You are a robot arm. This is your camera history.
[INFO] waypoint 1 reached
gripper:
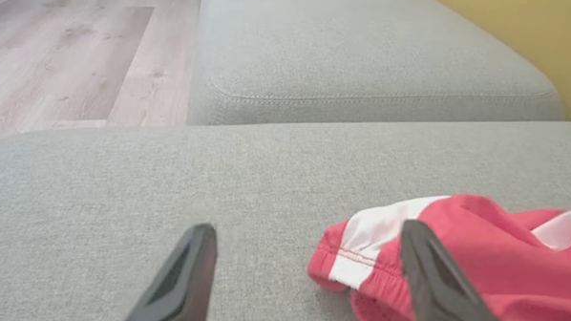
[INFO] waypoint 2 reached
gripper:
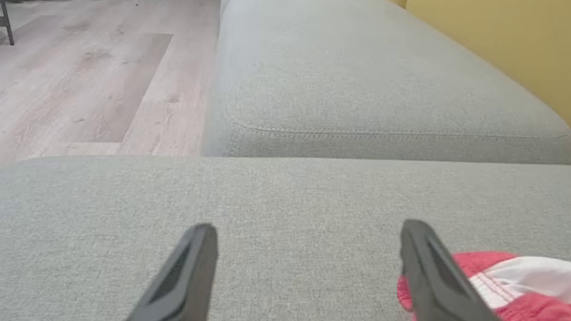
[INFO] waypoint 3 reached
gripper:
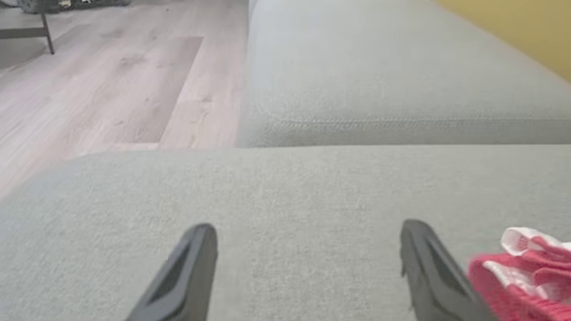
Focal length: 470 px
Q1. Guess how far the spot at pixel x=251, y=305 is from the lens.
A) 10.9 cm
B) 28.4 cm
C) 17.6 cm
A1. B

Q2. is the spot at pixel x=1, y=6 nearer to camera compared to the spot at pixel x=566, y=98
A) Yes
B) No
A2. B

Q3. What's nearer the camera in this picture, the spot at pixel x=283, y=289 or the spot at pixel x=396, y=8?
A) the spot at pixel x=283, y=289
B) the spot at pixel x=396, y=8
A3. A

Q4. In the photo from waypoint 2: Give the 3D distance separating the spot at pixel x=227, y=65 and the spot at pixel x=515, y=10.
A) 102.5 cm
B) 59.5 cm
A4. B

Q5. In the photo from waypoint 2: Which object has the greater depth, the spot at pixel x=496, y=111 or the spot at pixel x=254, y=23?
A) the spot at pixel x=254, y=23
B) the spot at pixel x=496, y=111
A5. A

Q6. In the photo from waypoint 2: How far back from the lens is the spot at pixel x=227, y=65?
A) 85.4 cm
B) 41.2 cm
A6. A

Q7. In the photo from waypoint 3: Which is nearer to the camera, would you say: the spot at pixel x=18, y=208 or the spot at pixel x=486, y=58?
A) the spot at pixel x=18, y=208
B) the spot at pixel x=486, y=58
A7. A

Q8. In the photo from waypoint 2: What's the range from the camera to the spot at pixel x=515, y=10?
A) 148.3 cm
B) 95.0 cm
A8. B

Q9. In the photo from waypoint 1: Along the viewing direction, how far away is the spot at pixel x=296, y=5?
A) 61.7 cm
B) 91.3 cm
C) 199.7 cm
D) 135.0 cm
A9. B

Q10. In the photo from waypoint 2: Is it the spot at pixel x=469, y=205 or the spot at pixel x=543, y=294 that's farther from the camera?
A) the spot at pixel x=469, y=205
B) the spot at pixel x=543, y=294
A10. A

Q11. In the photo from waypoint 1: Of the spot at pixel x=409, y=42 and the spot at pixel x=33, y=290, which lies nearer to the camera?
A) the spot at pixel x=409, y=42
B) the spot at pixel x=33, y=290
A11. B

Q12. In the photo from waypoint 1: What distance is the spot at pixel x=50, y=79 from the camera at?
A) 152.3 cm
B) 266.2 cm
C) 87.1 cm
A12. A

